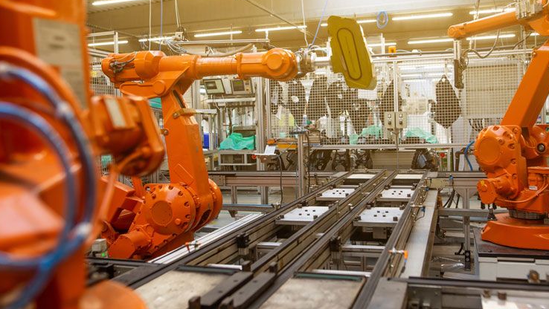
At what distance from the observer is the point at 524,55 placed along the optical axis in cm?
705

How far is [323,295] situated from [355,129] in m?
6.08

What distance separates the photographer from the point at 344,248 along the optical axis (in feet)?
9.58

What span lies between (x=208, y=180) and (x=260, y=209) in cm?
214

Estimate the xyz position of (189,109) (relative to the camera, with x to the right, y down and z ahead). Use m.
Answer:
(-0.75, -0.40, 4.32)

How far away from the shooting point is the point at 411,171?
6.32 meters

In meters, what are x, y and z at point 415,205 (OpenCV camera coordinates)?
(1.13, 0.41, 3.80)

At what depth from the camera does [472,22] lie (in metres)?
4.25

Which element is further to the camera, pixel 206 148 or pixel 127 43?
pixel 127 43

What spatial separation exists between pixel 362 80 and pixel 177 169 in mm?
1776

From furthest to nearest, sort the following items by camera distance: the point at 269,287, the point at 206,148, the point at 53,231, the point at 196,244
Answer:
the point at 206,148
the point at 196,244
the point at 269,287
the point at 53,231

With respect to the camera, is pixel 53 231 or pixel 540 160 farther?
pixel 540 160

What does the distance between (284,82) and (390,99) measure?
172 cm

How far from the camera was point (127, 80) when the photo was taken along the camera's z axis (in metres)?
4.26

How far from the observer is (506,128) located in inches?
146

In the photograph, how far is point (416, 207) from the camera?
148 inches

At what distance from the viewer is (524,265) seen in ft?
11.4

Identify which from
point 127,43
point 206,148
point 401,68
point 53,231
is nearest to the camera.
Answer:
point 53,231

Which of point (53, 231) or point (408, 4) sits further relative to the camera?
point (408, 4)

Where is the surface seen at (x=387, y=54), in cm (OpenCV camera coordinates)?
(175, -155, 750)

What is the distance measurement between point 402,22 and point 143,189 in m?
12.9

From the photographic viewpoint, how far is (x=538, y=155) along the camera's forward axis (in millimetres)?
3821

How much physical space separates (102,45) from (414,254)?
17.8 metres
